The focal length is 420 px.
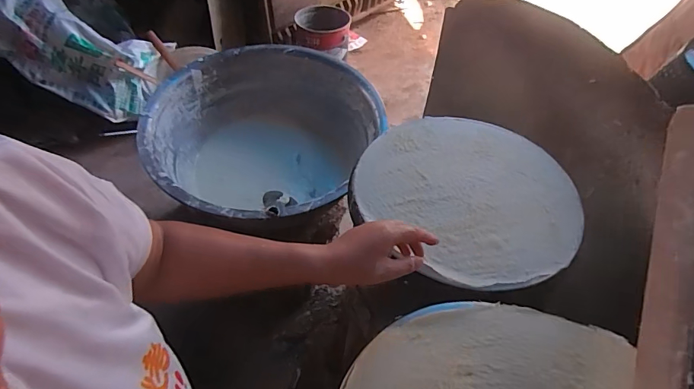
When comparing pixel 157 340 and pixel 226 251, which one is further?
pixel 226 251

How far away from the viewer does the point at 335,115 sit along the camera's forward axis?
124.1 centimetres

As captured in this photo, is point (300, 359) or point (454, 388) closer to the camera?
point (454, 388)

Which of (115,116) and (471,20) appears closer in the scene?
(471,20)

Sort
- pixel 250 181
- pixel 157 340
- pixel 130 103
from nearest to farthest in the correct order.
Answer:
pixel 157 340 < pixel 250 181 < pixel 130 103

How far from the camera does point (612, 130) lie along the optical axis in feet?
2.735

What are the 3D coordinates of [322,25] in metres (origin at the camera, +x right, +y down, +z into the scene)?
(-0.141, -0.968, 2.429)

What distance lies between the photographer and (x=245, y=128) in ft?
3.971

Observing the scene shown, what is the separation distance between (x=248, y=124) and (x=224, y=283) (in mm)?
825

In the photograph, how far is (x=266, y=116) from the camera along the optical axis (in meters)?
1.233

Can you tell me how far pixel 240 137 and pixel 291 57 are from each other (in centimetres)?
26.7

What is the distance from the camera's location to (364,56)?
8.957ft

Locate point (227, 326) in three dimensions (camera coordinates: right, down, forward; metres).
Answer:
(-0.410, 0.451, 1.453)

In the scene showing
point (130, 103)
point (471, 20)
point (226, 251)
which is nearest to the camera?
point (226, 251)

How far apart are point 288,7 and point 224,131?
4.840ft

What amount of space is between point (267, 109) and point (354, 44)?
176.5cm

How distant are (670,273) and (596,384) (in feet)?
0.792

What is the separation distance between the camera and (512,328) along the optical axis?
1.794 feet

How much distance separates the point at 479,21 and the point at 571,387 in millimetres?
833

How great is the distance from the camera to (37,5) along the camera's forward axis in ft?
5.952

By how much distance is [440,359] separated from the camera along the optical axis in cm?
53.0

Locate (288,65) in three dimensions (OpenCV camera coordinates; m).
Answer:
(-0.167, -0.364, 1.201)

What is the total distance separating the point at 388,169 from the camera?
74.8 cm
